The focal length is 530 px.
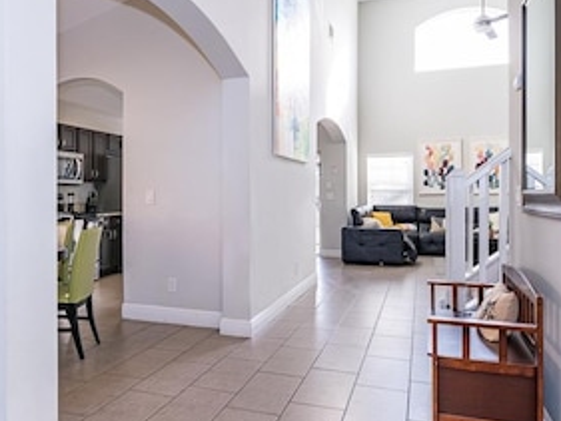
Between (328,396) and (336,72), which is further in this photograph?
(336,72)

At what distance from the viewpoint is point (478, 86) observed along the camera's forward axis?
1070cm

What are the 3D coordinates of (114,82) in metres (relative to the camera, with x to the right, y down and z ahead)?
(-1.58, -1.21, 4.80)

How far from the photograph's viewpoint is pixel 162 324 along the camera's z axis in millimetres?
4728

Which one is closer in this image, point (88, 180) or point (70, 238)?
point (70, 238)

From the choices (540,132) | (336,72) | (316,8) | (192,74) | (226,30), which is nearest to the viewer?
(540,132)

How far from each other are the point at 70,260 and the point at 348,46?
7.32 m

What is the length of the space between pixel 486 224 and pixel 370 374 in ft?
4.44

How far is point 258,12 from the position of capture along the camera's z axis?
4.46 metres

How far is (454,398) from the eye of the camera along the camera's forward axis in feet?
8.39

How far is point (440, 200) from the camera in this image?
35.7 ft

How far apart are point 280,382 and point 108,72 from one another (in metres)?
3.19

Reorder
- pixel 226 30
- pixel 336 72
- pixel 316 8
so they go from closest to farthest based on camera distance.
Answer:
pixel 226 30 → pixel 316 8 → pixel 336 72

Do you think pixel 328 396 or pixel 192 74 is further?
pixel 192 74

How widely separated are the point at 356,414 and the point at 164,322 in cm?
231

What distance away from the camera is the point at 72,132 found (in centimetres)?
746

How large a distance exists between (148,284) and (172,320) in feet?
1.31

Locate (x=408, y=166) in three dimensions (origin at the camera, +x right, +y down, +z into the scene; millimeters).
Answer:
(2424, -897, 11094)

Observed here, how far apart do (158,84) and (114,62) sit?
508 mm

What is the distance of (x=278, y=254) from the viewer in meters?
5.16

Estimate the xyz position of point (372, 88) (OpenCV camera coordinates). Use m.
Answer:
(1.78, -2.52, 11.26)

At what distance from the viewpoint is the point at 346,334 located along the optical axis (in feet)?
15.0

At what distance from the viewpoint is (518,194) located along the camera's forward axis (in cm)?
339
